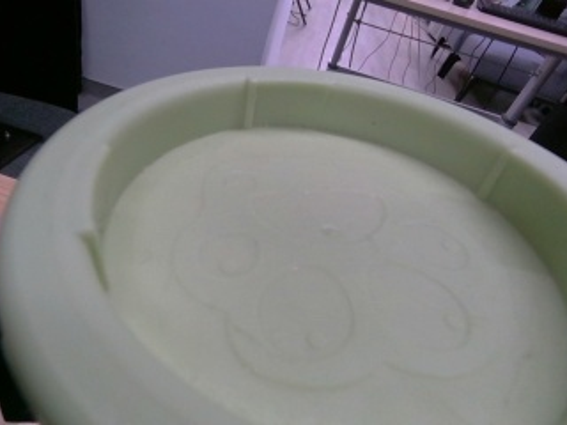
The spot at pixel (527, 32): more than 150cm from the lens or not? (yes/no) -> no
What's the range from the camera to the spot at pixel (559, 142)? -> 154cm
Along the viewing direction, how far away is the spot at pixel (32, 121)? -> 139cm
How far from the spot at pixel (527, 32) is the spot at pixel (32, 121)? -> 169cm
What's the difference between how far the spot at pixel (268, 20) is and how far the spot at pixel (511, 23) is from the camera? -> 27cm
